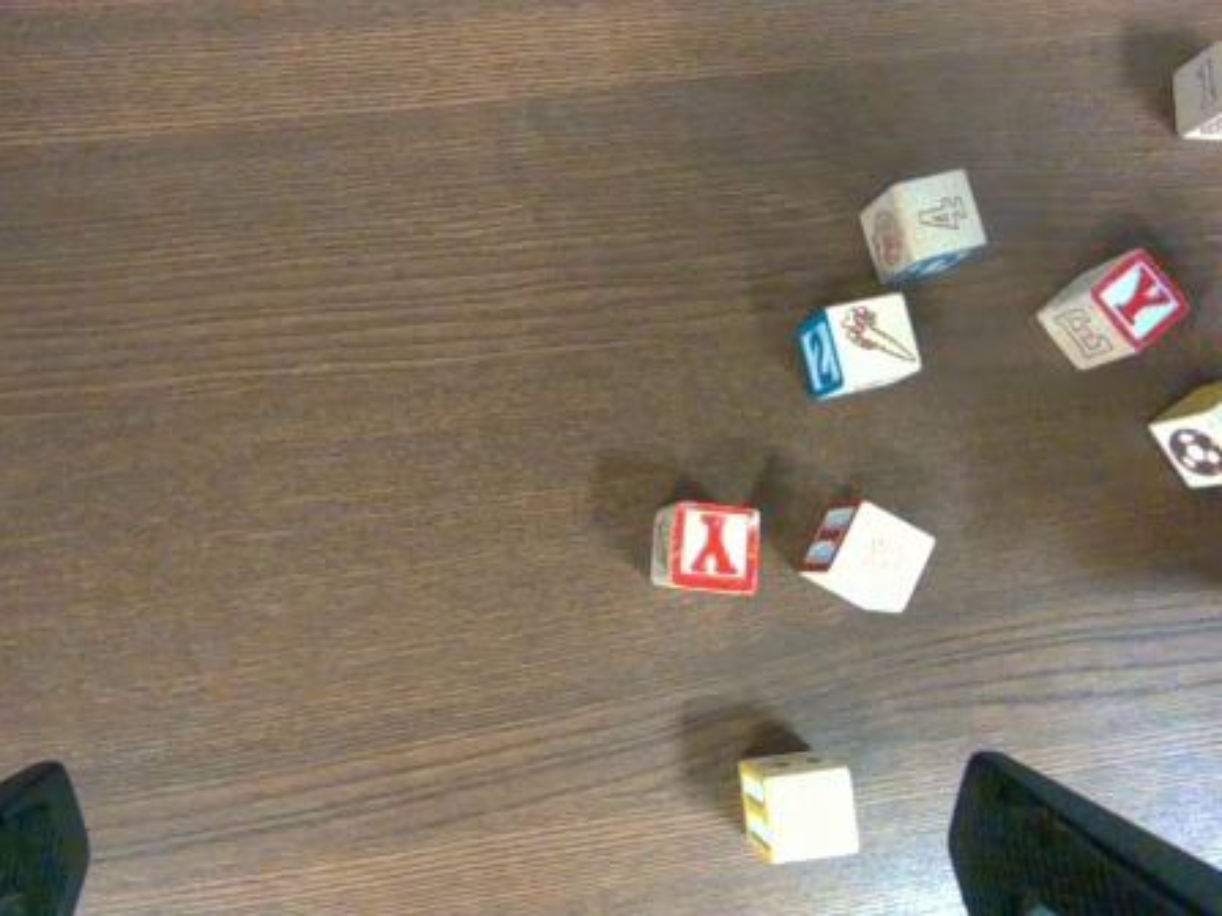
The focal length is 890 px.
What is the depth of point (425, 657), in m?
0.331
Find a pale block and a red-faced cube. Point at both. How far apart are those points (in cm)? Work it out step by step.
Pale block: pixel (799, 802), depth ≈ 30.4 cm
Red-faced cube: pixel (706, 534), depth ≈ 31.1 cm
Difference in the image plane ≈ 9.7 cm
Depth difference = 31.1 - 30.4 = 0.7 cm
Straight-line distance = √(difference in the image plane² + depth difference²) = √(9.7² + 0.7²) = 9.7 cm
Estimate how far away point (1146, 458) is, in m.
0.360
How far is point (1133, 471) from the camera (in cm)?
35.9
